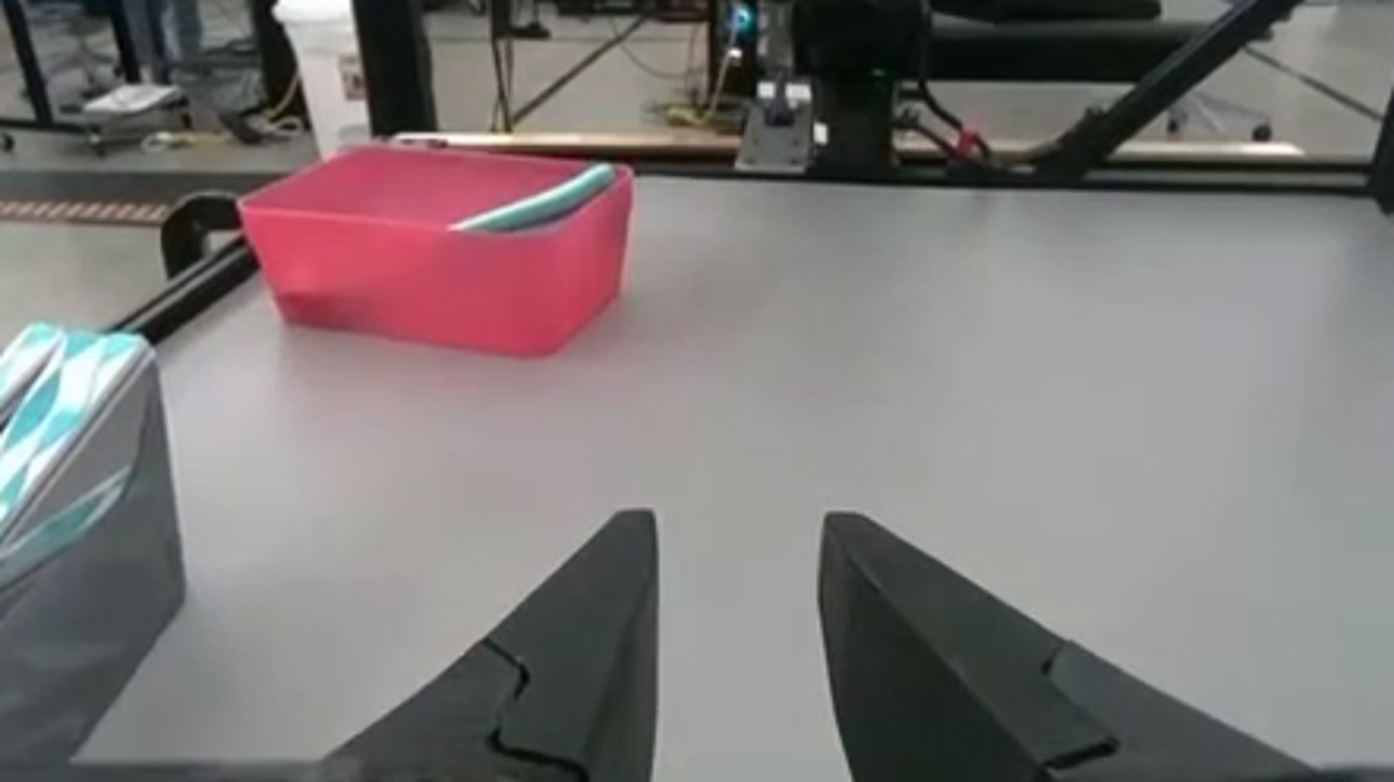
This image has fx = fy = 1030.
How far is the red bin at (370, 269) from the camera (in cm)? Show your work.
Physical span ~ 19.6 cm
Edges: (248, 231), (622, 265)
Apparent span = sqrt((622 - 248)**2 + (265 - 231)**2) = 376 px
Depth = focal length * physical span / apparent span = 1030 * 19.6 / 376 = 53.7 cm
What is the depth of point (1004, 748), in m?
0.064
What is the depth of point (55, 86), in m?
4.236
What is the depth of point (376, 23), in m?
1.912
